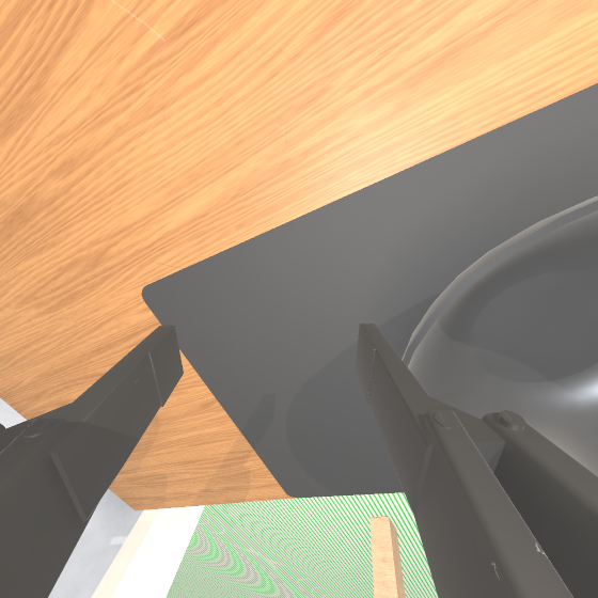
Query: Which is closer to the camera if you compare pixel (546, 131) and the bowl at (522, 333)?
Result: The nearer one is pixel (546, 131).
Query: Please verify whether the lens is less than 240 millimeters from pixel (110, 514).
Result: No
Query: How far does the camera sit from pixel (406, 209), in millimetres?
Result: Maybe 137 millimeters.
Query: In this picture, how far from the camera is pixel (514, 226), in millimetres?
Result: It's roughly 132 millimeters from the lens.
